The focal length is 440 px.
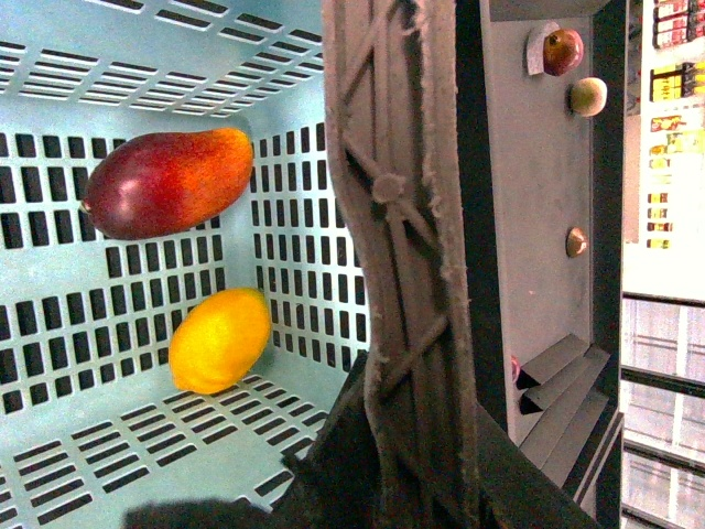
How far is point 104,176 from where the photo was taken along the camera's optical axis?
0.26 meters

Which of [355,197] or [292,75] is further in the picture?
[292,75]

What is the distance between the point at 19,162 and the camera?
258mm

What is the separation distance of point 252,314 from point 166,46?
0.20 m

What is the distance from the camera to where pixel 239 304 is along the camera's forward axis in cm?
34.0

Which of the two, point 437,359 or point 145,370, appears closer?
point 437,359

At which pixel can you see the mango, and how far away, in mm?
[166, 182], 270 mm

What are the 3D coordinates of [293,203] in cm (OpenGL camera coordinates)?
(-4.4, 5.1, -33.4)

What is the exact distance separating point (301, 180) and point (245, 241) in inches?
3.22

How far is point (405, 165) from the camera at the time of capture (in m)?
0.07

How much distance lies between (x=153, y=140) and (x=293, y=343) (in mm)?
184

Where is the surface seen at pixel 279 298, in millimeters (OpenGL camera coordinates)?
(-60, -23, -363)

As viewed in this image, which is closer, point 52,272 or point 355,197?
point 355,197

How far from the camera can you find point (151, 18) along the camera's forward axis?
0.624 ft

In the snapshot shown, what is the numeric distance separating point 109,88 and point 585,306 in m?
1.22

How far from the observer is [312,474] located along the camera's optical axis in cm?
6.3

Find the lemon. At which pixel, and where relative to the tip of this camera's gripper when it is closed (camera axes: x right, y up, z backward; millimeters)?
[221, 341], offset (-105, -33, -218)

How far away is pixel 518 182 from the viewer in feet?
2.62

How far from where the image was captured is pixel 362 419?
74 mm
